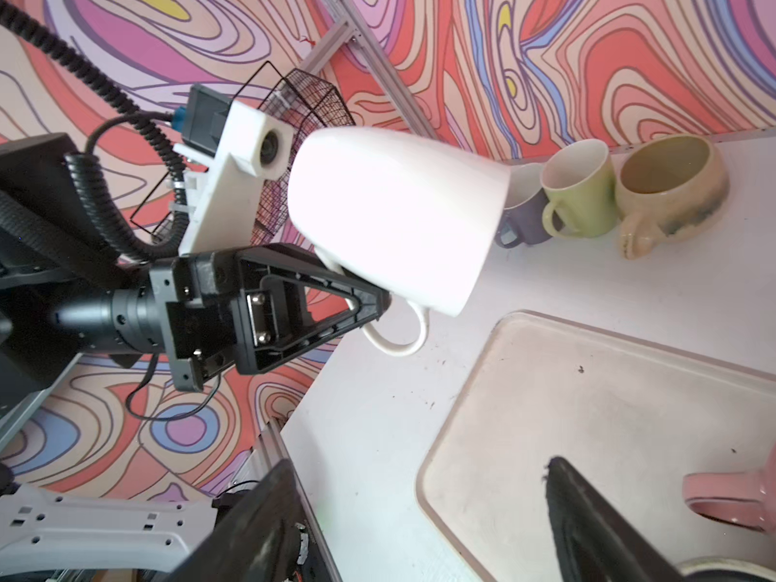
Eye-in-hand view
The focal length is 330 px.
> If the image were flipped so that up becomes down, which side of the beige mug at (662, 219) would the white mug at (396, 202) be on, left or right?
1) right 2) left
2
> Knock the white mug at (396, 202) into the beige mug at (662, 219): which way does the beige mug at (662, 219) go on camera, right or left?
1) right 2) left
1
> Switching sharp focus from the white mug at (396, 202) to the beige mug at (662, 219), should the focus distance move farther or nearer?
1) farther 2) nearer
1
